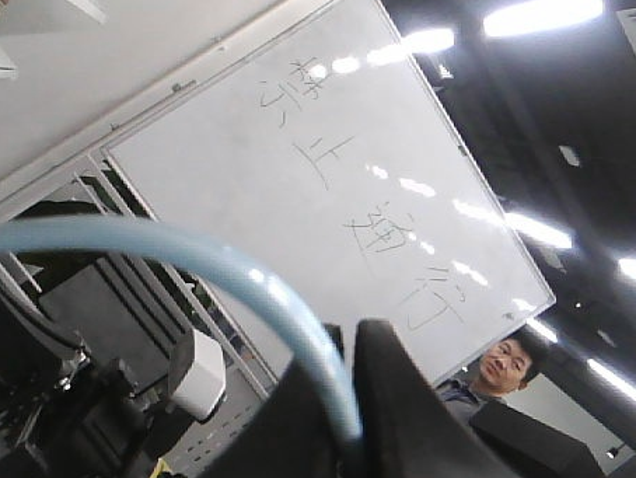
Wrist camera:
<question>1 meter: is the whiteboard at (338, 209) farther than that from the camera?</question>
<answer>Yep</answer>
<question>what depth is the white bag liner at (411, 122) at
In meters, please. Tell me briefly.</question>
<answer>I can't answer that: there isn't a white bag liner in the photo.</answer>
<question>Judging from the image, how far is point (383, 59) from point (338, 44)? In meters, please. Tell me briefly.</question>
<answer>Best guess: 0.14 meters.</answer>
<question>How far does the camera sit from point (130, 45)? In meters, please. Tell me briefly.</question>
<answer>I'd say 2.18 meters.</answer>
